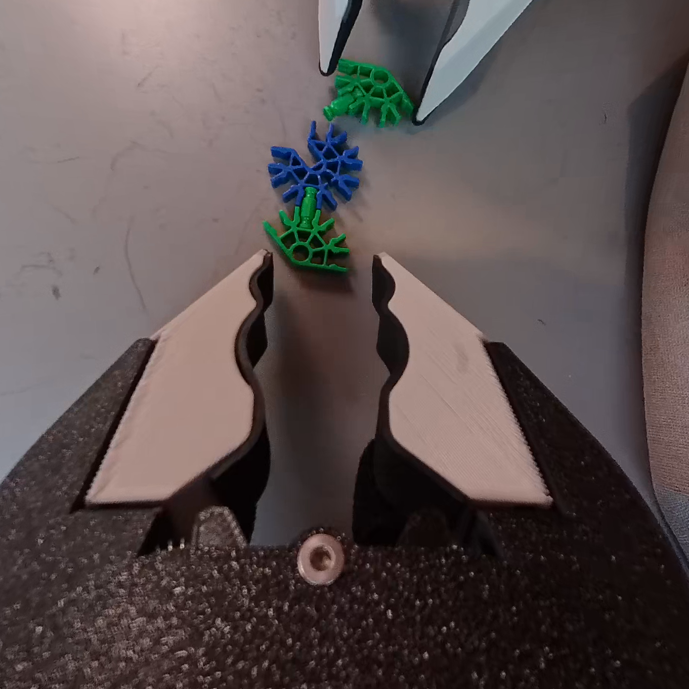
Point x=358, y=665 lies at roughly 5 centimeters from the camera.
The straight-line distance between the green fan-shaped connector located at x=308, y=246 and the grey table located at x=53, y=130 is 11 centimeters.
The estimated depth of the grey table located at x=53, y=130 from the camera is 15 centimeters.
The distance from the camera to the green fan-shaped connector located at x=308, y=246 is 15 centimeters.
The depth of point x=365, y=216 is 16 centimeters.
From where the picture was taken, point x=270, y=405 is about 16 centimeters away.
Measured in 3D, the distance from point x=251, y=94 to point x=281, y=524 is 17 centimeters.
